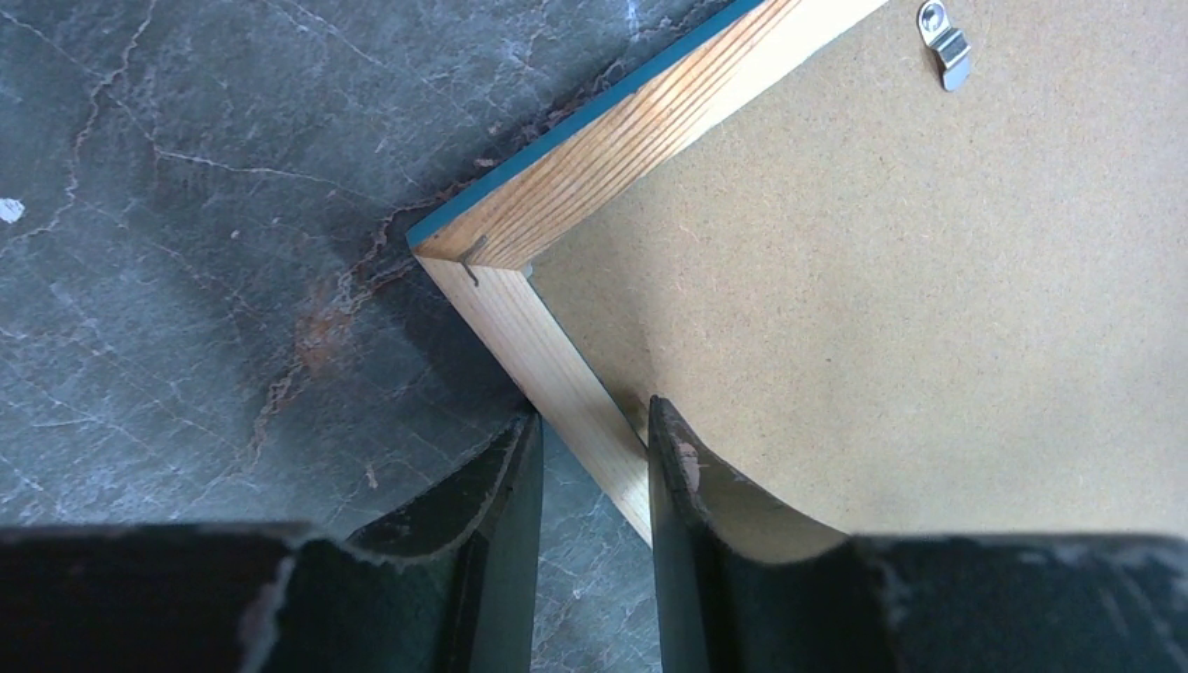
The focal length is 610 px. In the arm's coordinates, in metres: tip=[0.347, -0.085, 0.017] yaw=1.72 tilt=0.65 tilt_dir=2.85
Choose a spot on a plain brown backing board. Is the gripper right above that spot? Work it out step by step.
Plain brown backing board: at (884, 279)
Going straight down, the gripper lands at: (595, 413)
Gap right in the image ≈ 0.083 m
Gap up in the image ≈ 0.028 m
Image right, in the arm's axes = (cos(yaw), sin(yaw)) = (cos(1.72), sin(1.72)) = (-0.149, 0.989)
Image up, in the arm's axes = (-sin(yaw), cos(yaw)) = (-0.989, -0.149)
Move = gap right * image right + gap up * image up = 0.083 * (-0.149, 0.989) + 0.028 * (-0.989, -0.149) = (-0.040, 0.078) m
Goal = tip + move = (0.347, -0.085) + (-0.040, 0.078) = (0.307, -0.007) m
Distance to move = sqrt((-0.040)^2 + 0.078^2) = 0.088 m
Lined up (within 0.02 m)? 0.088 >= 0.02, so no
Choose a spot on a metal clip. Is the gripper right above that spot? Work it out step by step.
Metal clip: at (942, 35)
Going straight down, the gripper lands at: (595, 413)
Gap right in the image ≈ 0.088 m
Gap up in the image ≈ 0.088 m
Image right, in the arm's axes = (cos(yaw), sin(yaw)) = (cos(1.72), sin(1.72)) = (-0.149, 0.989)
Image up, in the arm's axes = (-sin(yaw), cos(yaw)) = (-0.989, -0.149)
Move = gap right * image right + gap up * image up = 0.088 * (-0.149, 0.989) + 0.088 * (-0.989, -0.149) = (-0.100, 0.074) m
Goal = tip + move = (0.347, -0.085) + (-0.100, 0.074) = (0.247, -0.011) m
Distance to move = sqrt((-0.100)^2 + 0.074^2) = 0.124 m
Lined up (within 0.02 m)? 0.124 >= 0.02, so no
